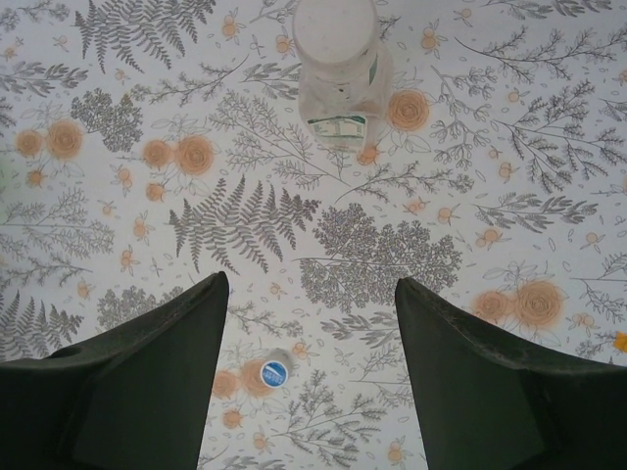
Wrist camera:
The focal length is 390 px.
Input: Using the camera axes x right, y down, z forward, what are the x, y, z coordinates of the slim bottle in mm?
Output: (15, -77, 182)
